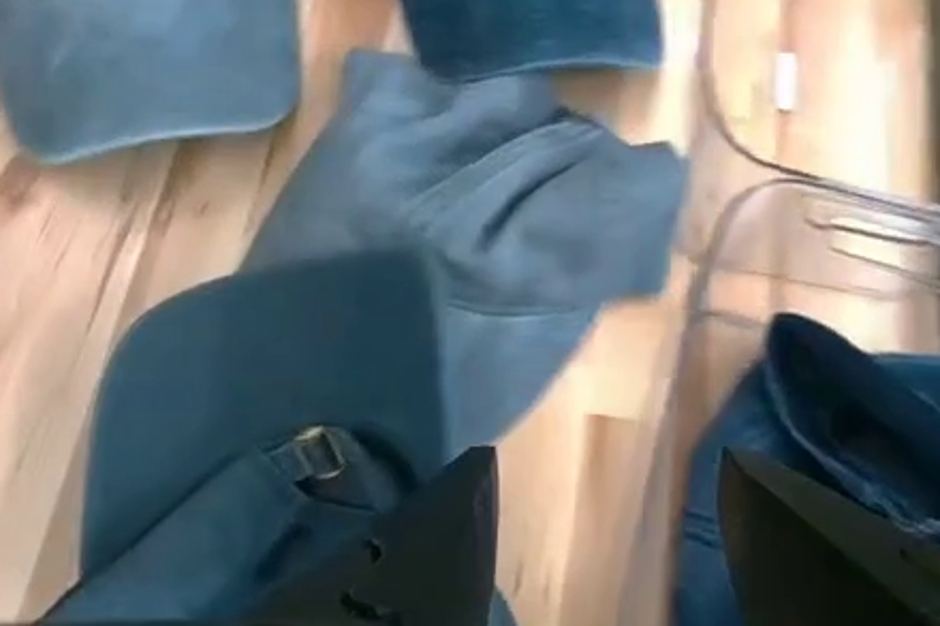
Relative to the gray fabric near column 139, row 54, the gripper is on the right.
The gripper backs away from the cap near column 500, row 20 by moving to the right.
